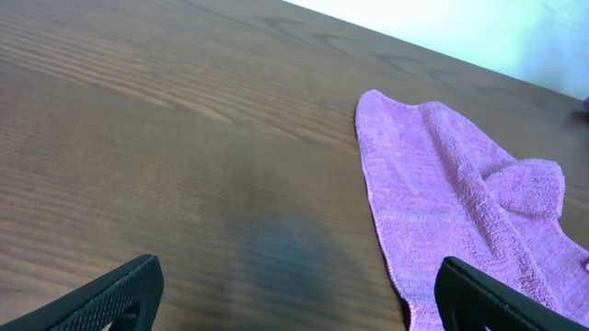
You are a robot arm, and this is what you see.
Q1. Which is farther away in this picture, pixel column 328, row 140 or pixel column 282, row 177?
(A) pixel column 328, row 140
(B) pixel column 282, row 177
A1. A

Q2. What is the distance between the camera and pixel column 281, row 270?
(A) 224 mm
(B) 344 mm
A2. A

Q3. Estimate the camera's range to pixel column 287, row 35.
(A) 55 mm
(B) 227 mm
(C) 460 mm
(D) 112 mm
A3. C

Q4. depth of pixel column 327, row 230
(A) 258 mm
(B) 172 mm
A4. A

Q5. Say the depth of pixel column 180, row 249.
(A) 404 mm
(B) 213 mm
(C) 112 mm
(D) 768 mm
A5. B

Q6. Pixel column 271, row 228: more than 100 mm from the lens or not?
(A) Yes
(B) No
A6. A

